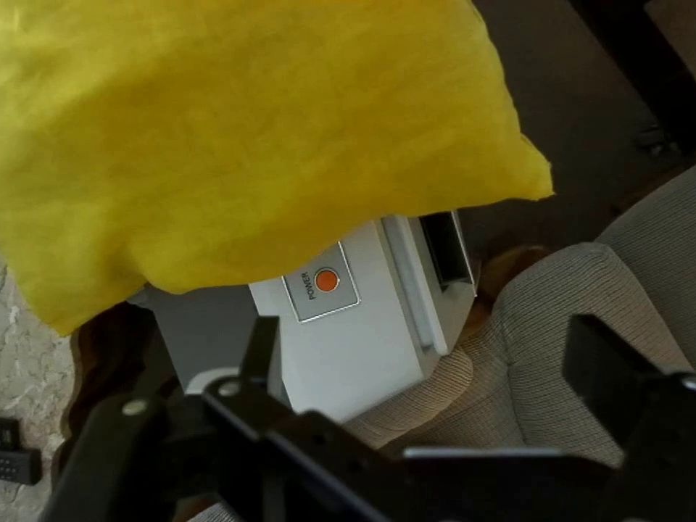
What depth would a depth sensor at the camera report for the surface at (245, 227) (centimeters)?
About 27.1 cm

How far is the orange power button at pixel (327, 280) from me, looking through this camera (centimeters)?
About 38.1 cm

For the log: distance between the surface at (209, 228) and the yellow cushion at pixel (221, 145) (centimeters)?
About 4.8 cm

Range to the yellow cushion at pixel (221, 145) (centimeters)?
About 24.8 cm

